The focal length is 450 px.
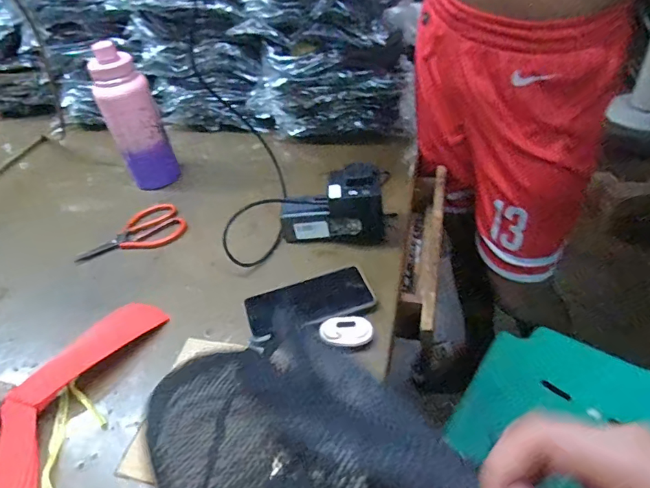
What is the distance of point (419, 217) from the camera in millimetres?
837

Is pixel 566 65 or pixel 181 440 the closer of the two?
pixel 181 440

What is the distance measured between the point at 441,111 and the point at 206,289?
0.472m

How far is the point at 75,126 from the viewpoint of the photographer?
105.1 cm

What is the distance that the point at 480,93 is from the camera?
658 mm

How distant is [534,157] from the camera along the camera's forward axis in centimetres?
67.2

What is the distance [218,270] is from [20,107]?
0.788 meters

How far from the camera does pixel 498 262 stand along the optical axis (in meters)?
0.807

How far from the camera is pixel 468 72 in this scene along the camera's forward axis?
0.653 meters

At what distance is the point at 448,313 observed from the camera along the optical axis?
1333 millimetres

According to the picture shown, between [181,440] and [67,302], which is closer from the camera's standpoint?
[181,440]

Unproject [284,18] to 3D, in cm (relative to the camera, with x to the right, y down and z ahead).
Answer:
(-6.8, -37.4, 74.3)

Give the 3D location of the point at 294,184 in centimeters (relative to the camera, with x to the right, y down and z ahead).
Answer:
(-6.3, -12.2, 92.4)

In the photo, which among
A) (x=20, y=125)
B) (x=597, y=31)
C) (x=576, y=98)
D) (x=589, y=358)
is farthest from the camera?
(x=20, y=125)

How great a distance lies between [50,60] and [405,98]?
28.84 inches

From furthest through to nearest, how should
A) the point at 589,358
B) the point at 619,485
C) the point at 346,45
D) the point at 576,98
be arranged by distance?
the point at 589,358 > the point at 346,45 > the point at 576,98 > the point at 619,485

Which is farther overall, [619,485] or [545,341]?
[545,341]

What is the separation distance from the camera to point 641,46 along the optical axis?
5.549 feet

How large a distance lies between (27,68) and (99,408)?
0.817m

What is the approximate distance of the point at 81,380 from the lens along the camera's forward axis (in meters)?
0.545

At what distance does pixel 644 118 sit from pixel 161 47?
1.725m

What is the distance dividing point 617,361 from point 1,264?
1049mm

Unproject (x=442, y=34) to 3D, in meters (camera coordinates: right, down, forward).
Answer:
(0.177, -0.316, 0.677)
